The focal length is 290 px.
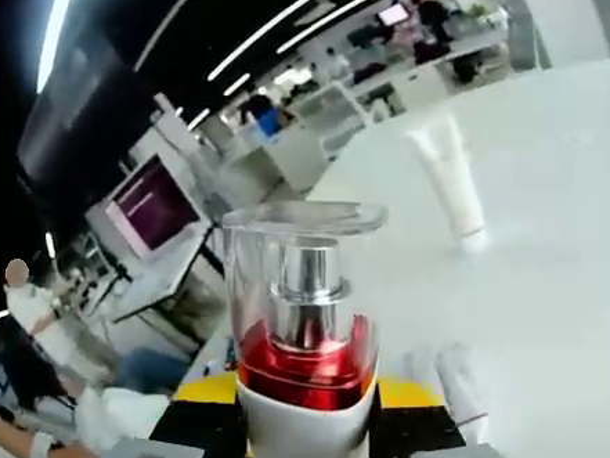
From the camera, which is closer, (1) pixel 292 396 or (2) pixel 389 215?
(1) pixel 292 396

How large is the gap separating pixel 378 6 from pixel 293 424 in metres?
4.643

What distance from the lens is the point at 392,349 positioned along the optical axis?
0.313 meters

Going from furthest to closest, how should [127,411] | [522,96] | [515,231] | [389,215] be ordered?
[522,96], [389,215], [515,231], [127,411]

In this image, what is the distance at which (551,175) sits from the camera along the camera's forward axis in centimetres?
34.8

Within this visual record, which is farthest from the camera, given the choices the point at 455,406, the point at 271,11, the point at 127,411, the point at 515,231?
the point at 271,11

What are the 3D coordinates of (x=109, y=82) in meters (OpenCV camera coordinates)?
(-0.438, -0.336, 0.491)

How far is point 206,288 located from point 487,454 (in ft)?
6.872

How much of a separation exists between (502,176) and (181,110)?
195.63 inches

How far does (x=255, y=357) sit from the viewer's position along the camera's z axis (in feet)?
0.246

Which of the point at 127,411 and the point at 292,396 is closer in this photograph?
the point at 292,396

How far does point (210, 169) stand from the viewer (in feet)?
12.857

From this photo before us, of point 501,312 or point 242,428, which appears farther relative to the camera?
point 501,312

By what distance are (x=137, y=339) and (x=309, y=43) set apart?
13.833 feet

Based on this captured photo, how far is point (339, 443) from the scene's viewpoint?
7.2cm

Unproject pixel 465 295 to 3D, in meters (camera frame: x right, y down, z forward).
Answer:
(0.193, 0.078, 0.308)

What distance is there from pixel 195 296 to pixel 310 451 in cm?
225.1

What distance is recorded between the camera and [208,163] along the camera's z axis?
3.907m

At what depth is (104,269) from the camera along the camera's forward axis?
1.240 m

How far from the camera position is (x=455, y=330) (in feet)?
0.920

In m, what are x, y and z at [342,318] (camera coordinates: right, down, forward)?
(0.009, 0.023, 0.071)

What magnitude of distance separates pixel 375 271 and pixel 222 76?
4.619m

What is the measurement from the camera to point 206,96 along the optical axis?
4.234 meters
